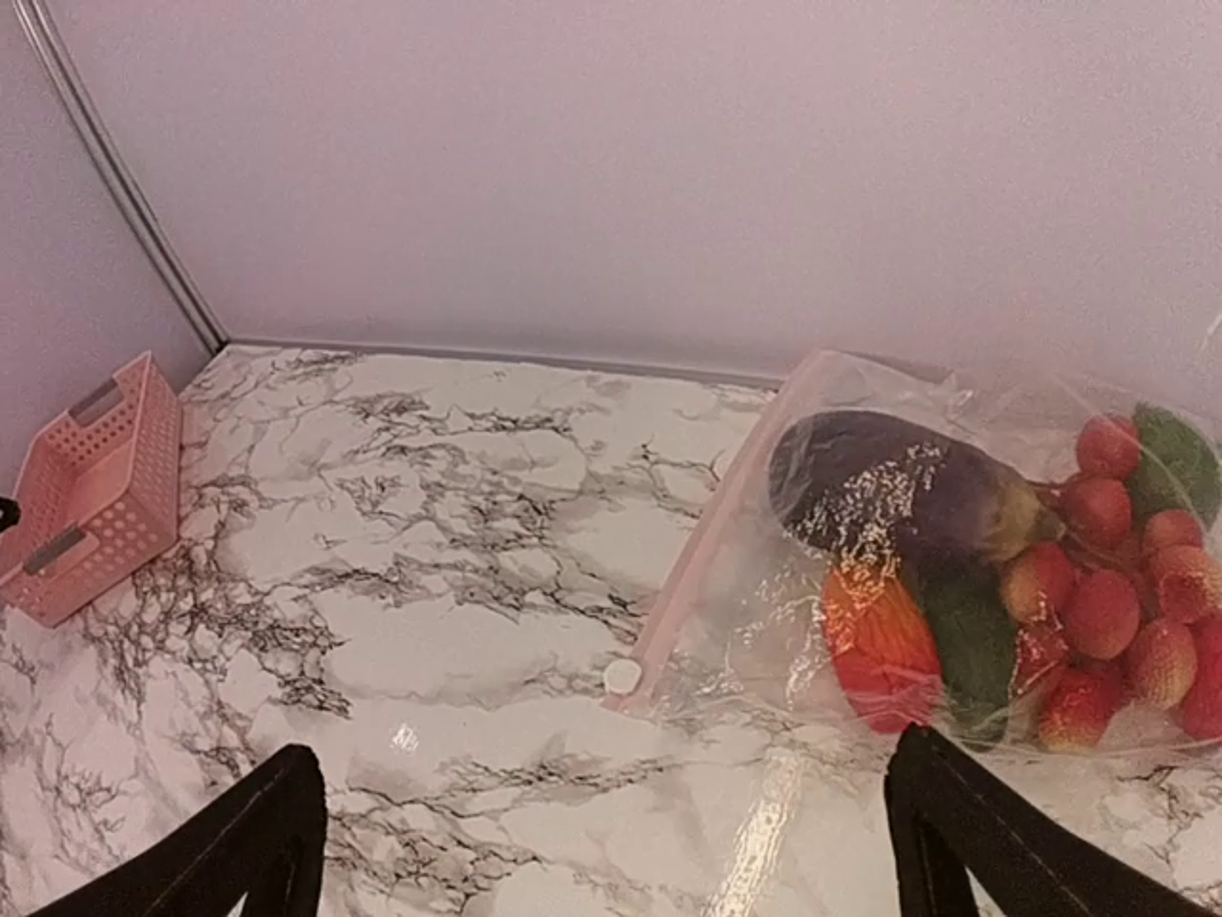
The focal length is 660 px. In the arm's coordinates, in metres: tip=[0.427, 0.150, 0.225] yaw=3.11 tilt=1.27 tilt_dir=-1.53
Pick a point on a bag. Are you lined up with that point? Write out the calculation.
Bag: at (961, 553)
Spot straight below the gripper: (712, 914)
Gap right in the picture ≈ 0.132 m
Gap up in the picture ≈ 0.124 m
Picture right, in the arm's axes = (cos(yaw), sin(yaw)) = (cos(3.11), sin(3.11)) = (-1.000, 0.032)
Picture up, in the arm's axes = (-sin(yaw), cos(yaw)) = (-0.032, -1.000)
Move = gap right × picture right + gap up × picture up = 0.132 × (-1.000, 0.032) + 0.124 × (-0.032, -1.000) = (-0.136, -0.120) m
Target = tip + move = (0.427, 0.150) + (-0.136, -0.120) = (0.291, 0.030) m
Distance to move = √((-0.136)² + (-0.120)²) = 0.181 m
Lined up (within 0.02 m)? 0.181 ≥ 0.02, so no
